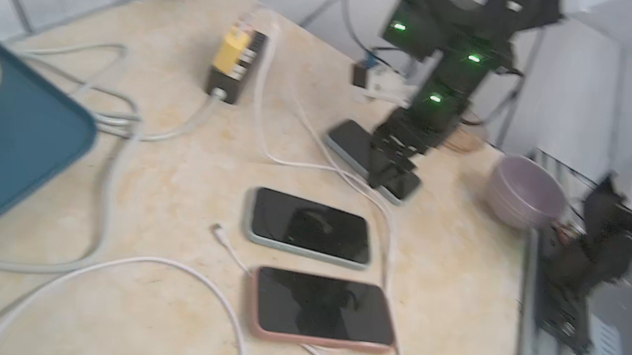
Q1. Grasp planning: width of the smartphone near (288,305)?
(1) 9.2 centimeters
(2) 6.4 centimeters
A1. (2) 6.4 centimeters

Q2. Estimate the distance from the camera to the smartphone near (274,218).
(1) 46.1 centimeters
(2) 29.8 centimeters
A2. (1) 46.1 centimeters

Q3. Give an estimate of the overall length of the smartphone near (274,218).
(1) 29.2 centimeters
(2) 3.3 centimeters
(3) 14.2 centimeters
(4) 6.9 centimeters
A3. (3) 14.2 centimeters

